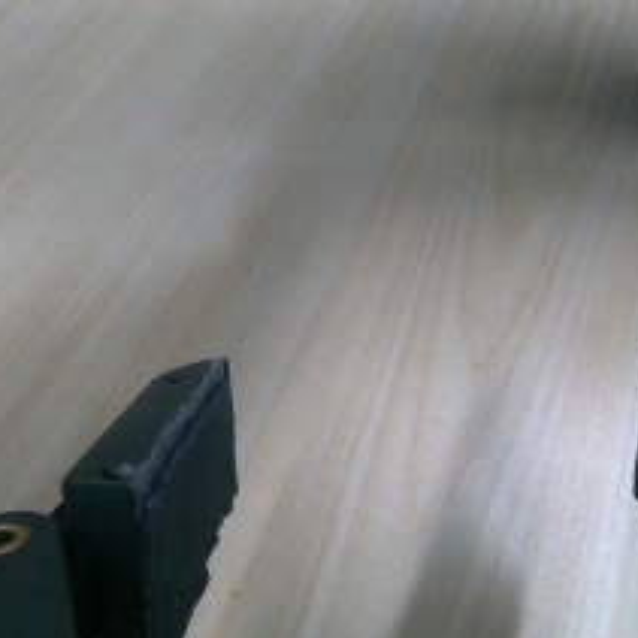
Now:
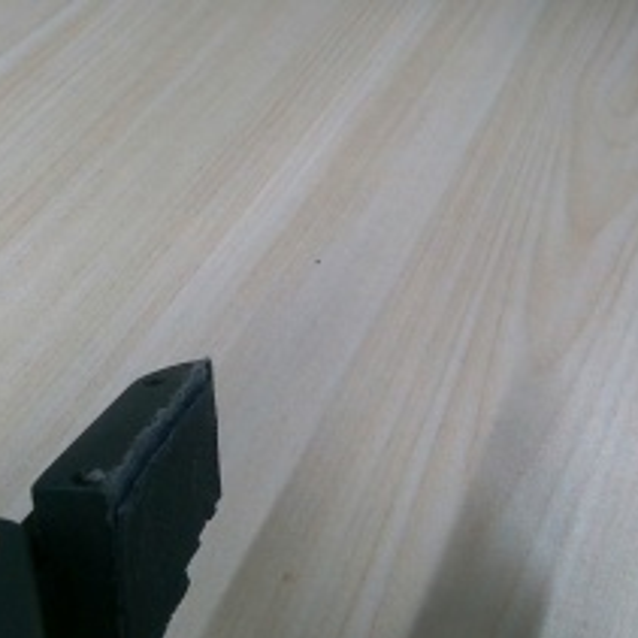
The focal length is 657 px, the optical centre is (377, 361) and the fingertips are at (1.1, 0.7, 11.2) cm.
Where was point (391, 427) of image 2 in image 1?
[331, 433]
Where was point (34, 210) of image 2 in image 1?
out of view
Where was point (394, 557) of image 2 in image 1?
[341, 565]
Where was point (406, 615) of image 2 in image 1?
[354, 621]
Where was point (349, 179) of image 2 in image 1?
[276, 184]
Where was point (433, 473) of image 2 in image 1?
[376, 476]
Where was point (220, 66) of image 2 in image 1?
[138, 71]
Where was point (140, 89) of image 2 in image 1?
[53, 98]
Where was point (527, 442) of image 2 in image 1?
[467, 440]
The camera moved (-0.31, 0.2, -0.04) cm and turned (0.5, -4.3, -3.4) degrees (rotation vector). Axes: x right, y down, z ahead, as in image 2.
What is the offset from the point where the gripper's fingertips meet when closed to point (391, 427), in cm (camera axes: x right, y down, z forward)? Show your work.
Same point in image 1: (331, 433)
Lens distortion: small
With the camera's turn undone = (331, 433) rotated by (-0.5, 4.3, 3.4) degrees = (376, 437)
Disparity in x = 376 − 391 = -15 px
Pixels from centre = 376 − 377 = -1 px
Depth = (focal length × move right − pixels from centre × move ahead) ÷ disparity = (657 × (-0.31) − (-1) × (-0.04)) ÷ (-15) = (-203.67 − 0.04) ÷ (-15) = -203.71 ÷ (-15) = 13.6 cm
Right of the camera = (x − centre x) × depth ÷ focal length = (391 − 377) × 13.6 ÷ 657 = 0.3 cm
Down from the camera = (y − centre y) × depth ÷ focal length = (427 − 361) × 13.6 ÷ 657 = 1.4 cm
From the fingertips = (right, down, depth) − fingertips = (0.3, 1.4, 13.6) − (1.1, 0.7, 11.2) = (-0.8, 0.7, 2.4) cm
Would closing now pinch that exact spot? no
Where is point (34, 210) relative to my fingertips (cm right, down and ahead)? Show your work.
Same point in image 1: out of view, so can't triangulate
Depth by eye ≈ 15.1 cm
Right of the camera = (x − centre x) × depth ÷ focal length = (34 − 377) × 15.1 ÷ 657 = -7.9 cm
Down from the camera = (y − centre y) × depth ÷ focal length = (210 − 361) × 15.1 ÷ 657 = -3.5 cm
From the fingertips = (right, down, depth) − fingertips = (-7.9, -3.5, 15.1) − (1.1, 0.7, 11.2) = (-9.0, -4.2, 3.9) cm
Would closing now pinch that exact spot? no
